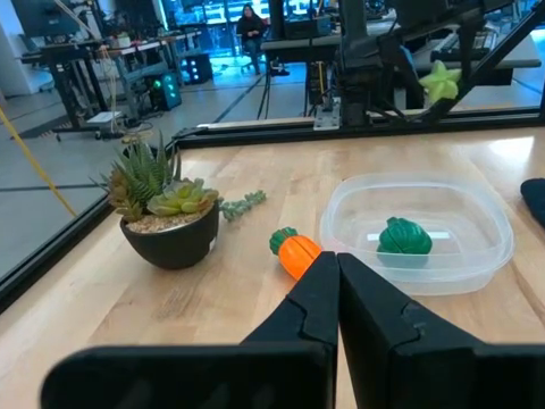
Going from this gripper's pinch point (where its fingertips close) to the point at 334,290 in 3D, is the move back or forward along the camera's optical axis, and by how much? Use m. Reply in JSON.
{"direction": "back", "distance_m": 0.029}

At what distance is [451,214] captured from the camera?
1.354 feet

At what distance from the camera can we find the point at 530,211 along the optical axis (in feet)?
1.316

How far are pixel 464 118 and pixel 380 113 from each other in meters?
0.163

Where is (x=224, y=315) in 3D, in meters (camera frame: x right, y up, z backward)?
(-0.042, -0.099, -0.333)

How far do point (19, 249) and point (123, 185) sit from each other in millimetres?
2362

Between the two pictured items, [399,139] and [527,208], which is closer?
[527,208]

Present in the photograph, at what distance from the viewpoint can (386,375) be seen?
0.061 meters

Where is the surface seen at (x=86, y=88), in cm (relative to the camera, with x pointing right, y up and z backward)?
(-210.3, 132.7, -439.0)

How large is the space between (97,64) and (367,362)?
505.7 centimetres

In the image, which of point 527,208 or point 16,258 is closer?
point 527,208

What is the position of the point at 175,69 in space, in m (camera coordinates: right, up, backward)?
(-1.230, 1.725, -4.849)

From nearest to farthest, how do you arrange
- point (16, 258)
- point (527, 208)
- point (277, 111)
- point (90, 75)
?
1. point (527, 208)
2. point (16, 258)
3. point (277, 111)
4. point (90, 75)

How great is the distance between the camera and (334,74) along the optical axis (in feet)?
2.296

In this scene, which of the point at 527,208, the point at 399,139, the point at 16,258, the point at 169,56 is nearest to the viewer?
the point at 527,208

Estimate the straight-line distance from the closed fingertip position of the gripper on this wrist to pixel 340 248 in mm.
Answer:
225

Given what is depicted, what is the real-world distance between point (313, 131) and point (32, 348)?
557 mm

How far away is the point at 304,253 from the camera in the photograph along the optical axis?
0.340 metres

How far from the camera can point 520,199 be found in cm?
42.9

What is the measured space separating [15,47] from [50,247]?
6148mm

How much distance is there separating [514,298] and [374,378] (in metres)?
0.296

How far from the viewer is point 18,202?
2.977 meters

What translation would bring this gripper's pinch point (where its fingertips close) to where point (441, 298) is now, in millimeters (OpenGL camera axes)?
(127, -62, -199)

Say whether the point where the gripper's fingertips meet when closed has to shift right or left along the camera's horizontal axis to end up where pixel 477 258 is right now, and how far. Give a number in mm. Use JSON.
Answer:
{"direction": "right", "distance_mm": 148}

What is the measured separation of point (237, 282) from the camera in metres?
0.371

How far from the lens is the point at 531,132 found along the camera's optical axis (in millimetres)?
621
